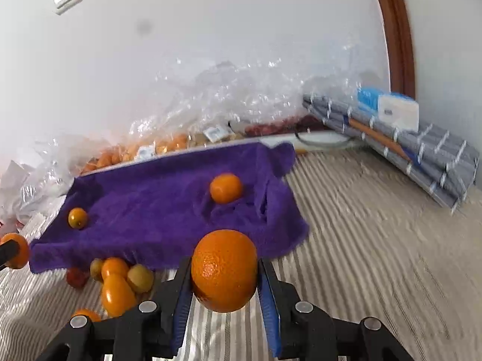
need width of the orange near <224, 258>
(in mm)

31 mm

Which is at less depth: the purple towel near <151, 212> or the orange near <224, 258>?

the orange

What's the 3D distance the orange near <224, 258> to the purple towel near <151, 212> (mm)?

229 mm

